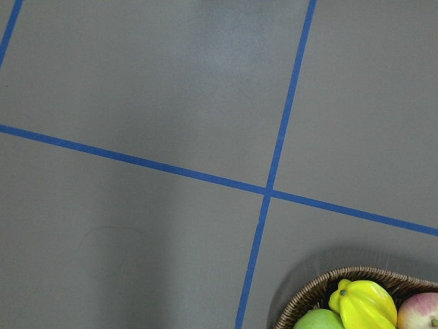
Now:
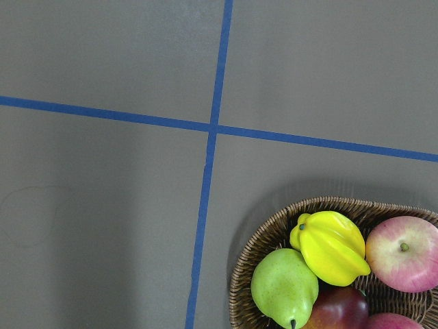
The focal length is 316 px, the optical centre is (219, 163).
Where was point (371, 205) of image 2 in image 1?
[406, 279]
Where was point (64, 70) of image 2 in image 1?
[149, 131]
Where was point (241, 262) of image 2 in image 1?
[285, 318]
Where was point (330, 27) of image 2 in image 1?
[378, 114]
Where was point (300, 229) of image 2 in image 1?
[341, 295]
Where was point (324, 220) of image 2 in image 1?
[363, 289]
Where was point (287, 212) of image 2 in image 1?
[330, 276]
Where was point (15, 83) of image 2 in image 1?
[108, 138]
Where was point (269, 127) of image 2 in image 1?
[317, 196]
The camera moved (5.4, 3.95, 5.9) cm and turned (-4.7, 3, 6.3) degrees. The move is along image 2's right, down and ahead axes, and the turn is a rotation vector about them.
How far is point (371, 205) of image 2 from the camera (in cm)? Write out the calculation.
Match in image 1: (406, 279)
Lens distortion: small
Without the rotation = (406, 279) rotated by (4.7, -3, -6.3) degrees = (390, 229)
Parallax in y = 229 - 205 = 24 px
Pixels from centre = 229 - 163 = 66 px
Depth = (focal length * move down - pixels from centre * move ahead) / parallax = (316 * 3.95 - 66 * 5.9) / 24 = (1248.2 - 389.4) / 24 = 858.8 / 24 = 35.8 cm
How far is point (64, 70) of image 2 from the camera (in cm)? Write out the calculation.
Match in image 1: (149, 131)
Lens distortion: small
Without the rotation = (149, 131) rotated by (4.7, -3, -6.3) degrees = (126, 113)
Parallax in x = 126 - 64 = 62 px
Pixels from centre = 126 - 219 = -93 px
Depth = (focal length * move right - pixels from centre * move ahead) / parallax = (316 * 5.4 - (-93) * 5.9) / 62 = (1706.4 - (-548.7)) / 62 = 2255.1 / 62 = 36.4 cm
